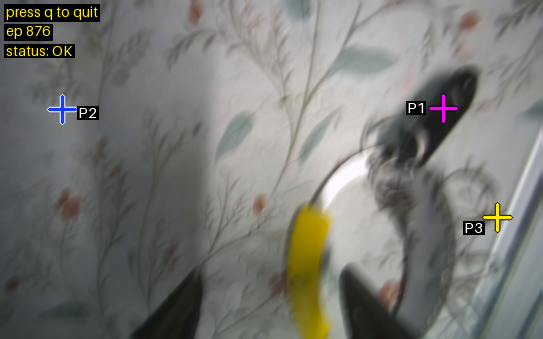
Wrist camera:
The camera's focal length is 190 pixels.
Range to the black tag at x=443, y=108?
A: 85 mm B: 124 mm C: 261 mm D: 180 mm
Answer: A
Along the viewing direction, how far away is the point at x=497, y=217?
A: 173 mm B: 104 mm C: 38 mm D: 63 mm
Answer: B
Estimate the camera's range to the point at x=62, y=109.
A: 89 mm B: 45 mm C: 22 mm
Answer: A
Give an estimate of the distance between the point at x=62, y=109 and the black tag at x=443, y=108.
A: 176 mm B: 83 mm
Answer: A
